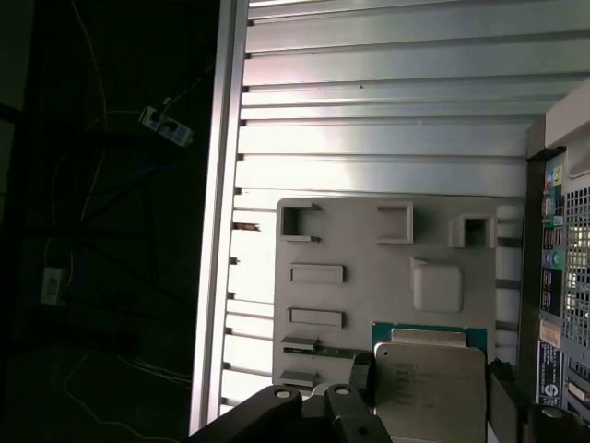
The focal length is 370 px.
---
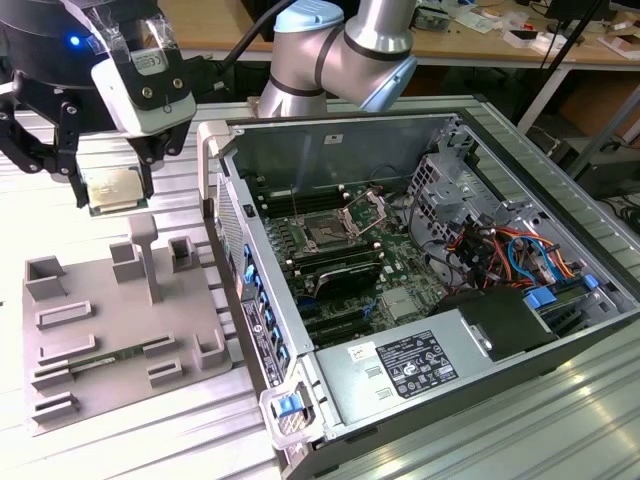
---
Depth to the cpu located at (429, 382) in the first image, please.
6 inches
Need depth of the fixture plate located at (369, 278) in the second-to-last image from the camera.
14 inches
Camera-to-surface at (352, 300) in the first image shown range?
14 inches
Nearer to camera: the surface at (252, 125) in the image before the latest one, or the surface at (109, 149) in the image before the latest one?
the surface at (252, 125) in the image before the latest one
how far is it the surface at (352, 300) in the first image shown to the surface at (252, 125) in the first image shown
8 inches
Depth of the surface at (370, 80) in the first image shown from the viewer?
14 inches
